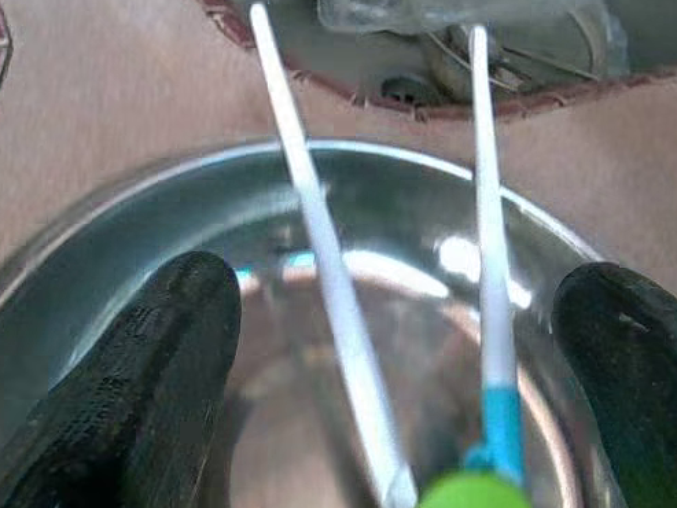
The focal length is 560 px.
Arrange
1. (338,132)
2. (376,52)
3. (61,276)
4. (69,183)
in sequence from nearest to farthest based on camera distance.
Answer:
1. (61,276)
2. (69,183)
3. (338,132)
4. (376,52)

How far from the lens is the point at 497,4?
42.5cm

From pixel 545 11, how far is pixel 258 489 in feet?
1.45

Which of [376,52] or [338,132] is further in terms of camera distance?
[376,52]

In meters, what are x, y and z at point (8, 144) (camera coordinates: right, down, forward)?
(-0.087, -0.029, 0.150)

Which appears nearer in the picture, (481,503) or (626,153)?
(481,503)

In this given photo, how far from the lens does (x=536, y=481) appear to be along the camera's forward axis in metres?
0.13

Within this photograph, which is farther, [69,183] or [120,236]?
[69,183]

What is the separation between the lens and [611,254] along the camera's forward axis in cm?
17.0

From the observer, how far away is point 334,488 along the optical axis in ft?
0.39

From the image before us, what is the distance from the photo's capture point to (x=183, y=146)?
16.1cm

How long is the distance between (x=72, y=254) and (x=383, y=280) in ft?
0.24

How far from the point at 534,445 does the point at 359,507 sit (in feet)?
0.15

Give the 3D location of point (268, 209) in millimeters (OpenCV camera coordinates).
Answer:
(-17, -11, 135)

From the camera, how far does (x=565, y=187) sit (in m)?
0.18

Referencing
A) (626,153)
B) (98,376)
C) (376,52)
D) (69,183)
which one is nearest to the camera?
(98,376)

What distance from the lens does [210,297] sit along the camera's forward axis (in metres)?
0.09

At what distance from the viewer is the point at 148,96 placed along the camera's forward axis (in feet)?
0.55

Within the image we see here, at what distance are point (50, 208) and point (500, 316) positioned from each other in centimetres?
11.3

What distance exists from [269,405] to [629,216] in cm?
13.6

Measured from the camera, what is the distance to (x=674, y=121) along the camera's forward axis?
0.22m

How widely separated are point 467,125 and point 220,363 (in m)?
0.14

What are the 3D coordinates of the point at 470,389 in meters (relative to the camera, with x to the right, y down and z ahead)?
(0.033, 0.033, 0.137)
